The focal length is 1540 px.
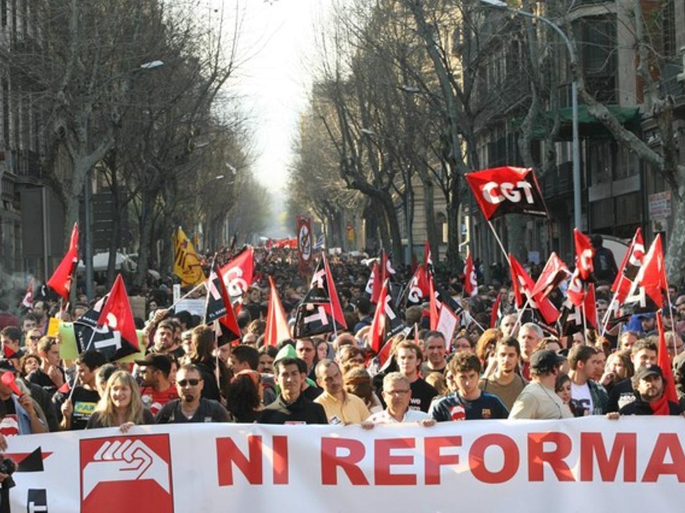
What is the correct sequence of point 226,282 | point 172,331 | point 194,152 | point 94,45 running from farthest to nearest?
point 194,152, point 94,45, point 226,282, point 172,331

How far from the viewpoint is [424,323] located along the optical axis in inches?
729

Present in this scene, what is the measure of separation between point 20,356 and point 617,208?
31.8m

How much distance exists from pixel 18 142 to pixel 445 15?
50.8ft

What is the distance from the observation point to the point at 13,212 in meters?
46.4

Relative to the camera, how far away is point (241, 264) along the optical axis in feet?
57.2

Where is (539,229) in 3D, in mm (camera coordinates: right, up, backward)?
(7371, 996, -57434)

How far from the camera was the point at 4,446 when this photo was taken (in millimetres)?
8040

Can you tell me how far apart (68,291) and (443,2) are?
1882 centimetres

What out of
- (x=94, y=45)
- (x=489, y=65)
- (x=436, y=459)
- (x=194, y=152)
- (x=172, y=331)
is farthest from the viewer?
(x=194, y=152)

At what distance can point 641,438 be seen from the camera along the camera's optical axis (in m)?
8.66

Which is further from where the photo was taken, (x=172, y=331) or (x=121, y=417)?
(x=172, y=331)

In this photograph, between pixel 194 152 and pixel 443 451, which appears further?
pixel 194 152

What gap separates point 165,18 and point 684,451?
27.8 meters

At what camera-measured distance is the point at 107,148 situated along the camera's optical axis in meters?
30.4

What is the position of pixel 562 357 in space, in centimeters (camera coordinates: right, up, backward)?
(134, -61, -931)

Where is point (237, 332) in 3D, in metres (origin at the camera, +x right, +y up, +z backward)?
(-0.83, -0.60, -12.09)

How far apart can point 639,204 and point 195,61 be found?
12.1m

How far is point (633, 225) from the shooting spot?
136 feet

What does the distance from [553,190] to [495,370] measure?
1587 inches

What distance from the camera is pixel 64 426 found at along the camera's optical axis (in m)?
10.0

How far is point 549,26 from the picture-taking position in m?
30.4

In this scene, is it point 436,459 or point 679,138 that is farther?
point 679,138
